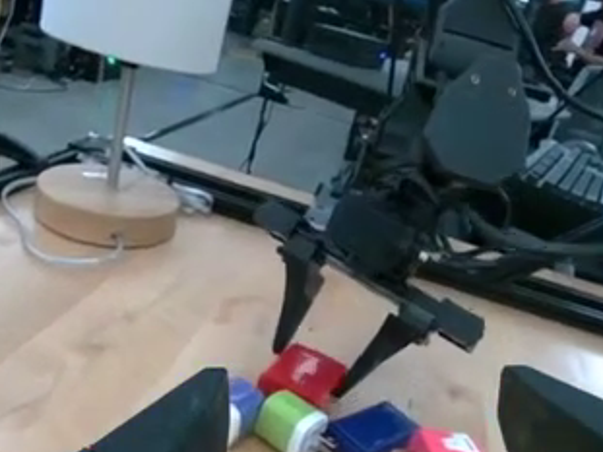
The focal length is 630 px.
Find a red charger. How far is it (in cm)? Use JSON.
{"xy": [303, 373], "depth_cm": 42.5}
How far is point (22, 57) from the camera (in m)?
4.597
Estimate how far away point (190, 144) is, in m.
3.739
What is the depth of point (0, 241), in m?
0.544
